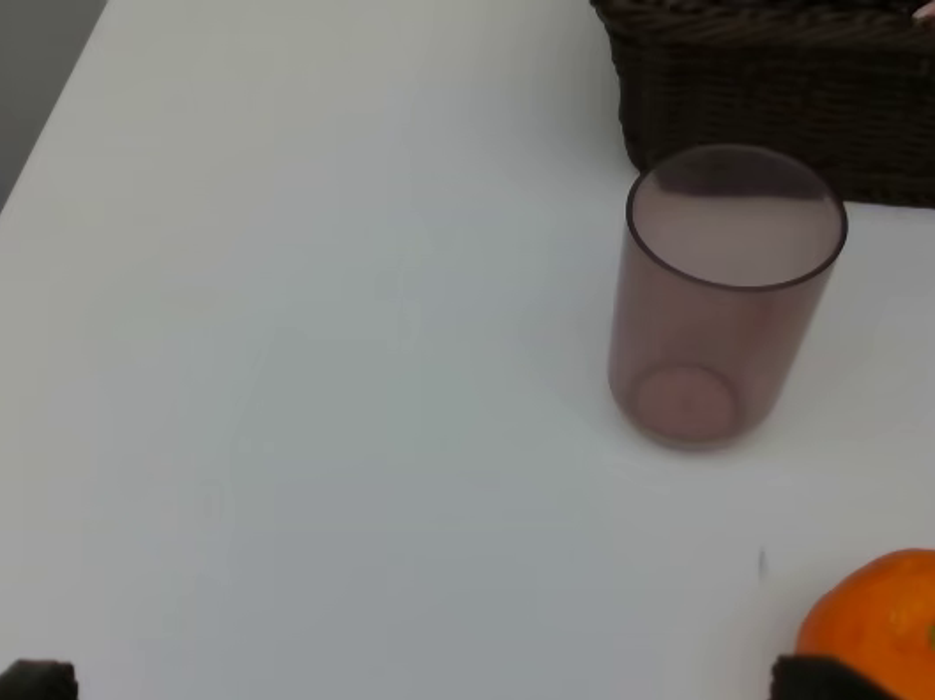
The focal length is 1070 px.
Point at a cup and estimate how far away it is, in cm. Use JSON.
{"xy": [723, 292], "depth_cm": 30.9}
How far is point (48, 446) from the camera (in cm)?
40.1
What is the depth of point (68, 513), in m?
0.385
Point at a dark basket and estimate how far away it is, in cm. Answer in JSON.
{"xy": [794, 91], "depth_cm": 39.0}
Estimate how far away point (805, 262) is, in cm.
34.3
